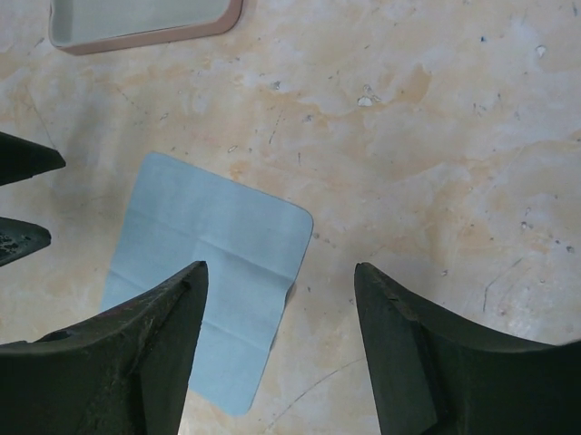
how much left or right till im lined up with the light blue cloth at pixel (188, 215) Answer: Left by 0.064 m.
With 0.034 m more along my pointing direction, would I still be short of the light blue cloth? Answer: Yes.
